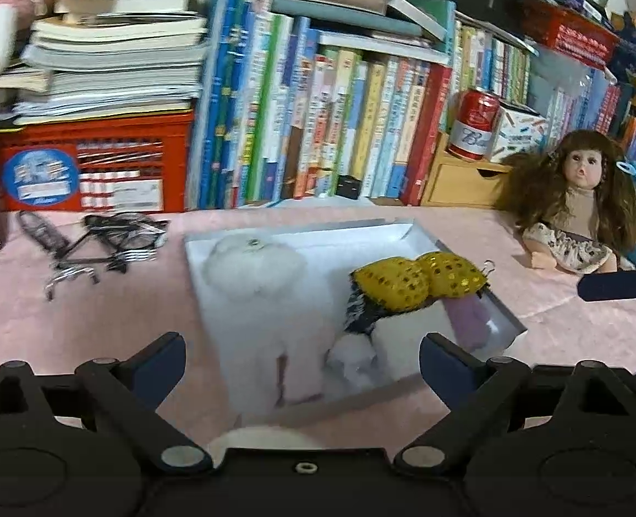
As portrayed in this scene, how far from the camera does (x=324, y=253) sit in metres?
0.48

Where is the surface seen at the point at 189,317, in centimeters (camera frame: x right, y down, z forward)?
(-11.9, 5.5, 36.7)

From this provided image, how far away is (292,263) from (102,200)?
0.25m

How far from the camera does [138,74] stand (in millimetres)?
376

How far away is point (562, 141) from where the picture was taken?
0.57 metres

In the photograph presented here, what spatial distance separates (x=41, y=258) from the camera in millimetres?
380

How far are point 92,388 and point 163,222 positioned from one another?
1.308ft

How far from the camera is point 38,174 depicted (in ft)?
1.33

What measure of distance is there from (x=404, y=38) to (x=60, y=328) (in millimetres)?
554

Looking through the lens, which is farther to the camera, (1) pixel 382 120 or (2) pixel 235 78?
(1) pixel 382 120

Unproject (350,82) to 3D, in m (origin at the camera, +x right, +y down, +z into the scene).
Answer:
(0.047, -0.243, 0.534)

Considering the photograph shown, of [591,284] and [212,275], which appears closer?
[591,284]

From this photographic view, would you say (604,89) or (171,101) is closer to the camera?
(171,101)

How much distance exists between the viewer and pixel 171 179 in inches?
18.49

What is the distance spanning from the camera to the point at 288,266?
0.41 m

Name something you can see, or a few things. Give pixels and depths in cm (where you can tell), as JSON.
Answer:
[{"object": "red crate", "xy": [88, 161], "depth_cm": 42.1}, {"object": "red can", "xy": [473, 123], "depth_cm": 58.7}, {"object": "doll", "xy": [578, 199], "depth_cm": 56.0}, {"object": "white tray", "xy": [308, 243]}, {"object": "white fluffy ball", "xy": [253, 260], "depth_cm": 39.7}]

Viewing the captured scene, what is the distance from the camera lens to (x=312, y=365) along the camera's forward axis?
34.7cm

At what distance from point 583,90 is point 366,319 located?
70.6 centimetres
